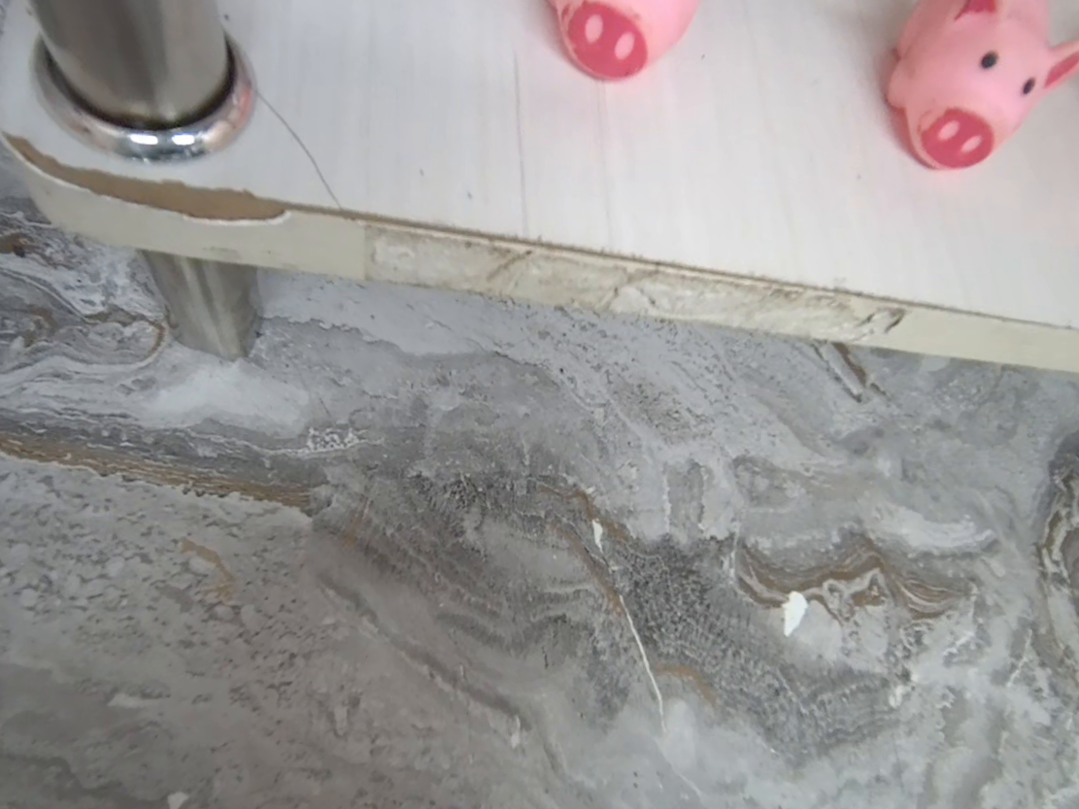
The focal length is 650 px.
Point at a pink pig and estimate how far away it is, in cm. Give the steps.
Location: (979, 64)
Edges: (918, 3), (1026, 115)
Apparent span = sqrt((1026 - 918)**2 + (115 - 3)**2) = 156 px
True span ~ 3.5 cm
Depth = focal length * true span / apparent span = 650 * 3.5 / 156 = 14.6 cm
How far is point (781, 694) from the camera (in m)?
0.18
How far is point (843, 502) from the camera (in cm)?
20.2
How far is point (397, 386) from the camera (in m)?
0.17
